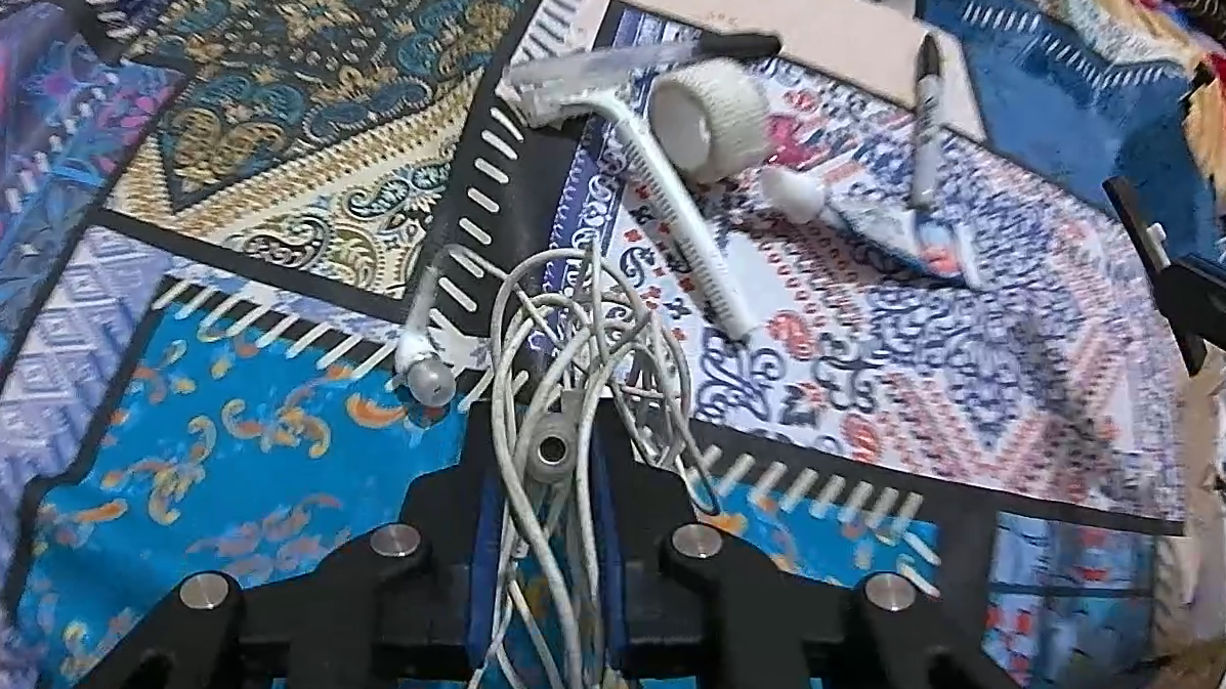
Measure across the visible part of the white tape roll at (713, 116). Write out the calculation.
True size: about 3.7 cm
Opposite edges: (693, 65), (730, 177)
Apparent size = sqrt((730 - 693)^2 + (177 - 65)^2) = 118 px
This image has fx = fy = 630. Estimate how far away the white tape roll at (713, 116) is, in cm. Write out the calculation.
Distance from the camera = focal length * true size / apparent size = 630 * 3.7 / 118 = 19.8 cm
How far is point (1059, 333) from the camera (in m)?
0.195
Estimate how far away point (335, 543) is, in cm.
13.5
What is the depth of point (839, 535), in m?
0.149
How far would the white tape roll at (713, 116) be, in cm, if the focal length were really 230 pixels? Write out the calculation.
Distance from the camera = focal length * true size / apparent size = 230 * 3.7 / 118 = 7.2 cm
